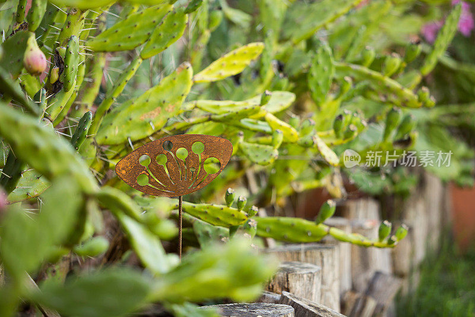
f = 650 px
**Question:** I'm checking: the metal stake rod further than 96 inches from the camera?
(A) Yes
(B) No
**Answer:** (B)

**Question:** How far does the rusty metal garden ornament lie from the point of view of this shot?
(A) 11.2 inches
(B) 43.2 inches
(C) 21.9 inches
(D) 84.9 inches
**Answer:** (B)

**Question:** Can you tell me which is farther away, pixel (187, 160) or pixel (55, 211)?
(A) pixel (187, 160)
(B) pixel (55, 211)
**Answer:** (A)

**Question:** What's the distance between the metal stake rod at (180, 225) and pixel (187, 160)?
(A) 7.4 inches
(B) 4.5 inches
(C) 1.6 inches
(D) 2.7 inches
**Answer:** (B)

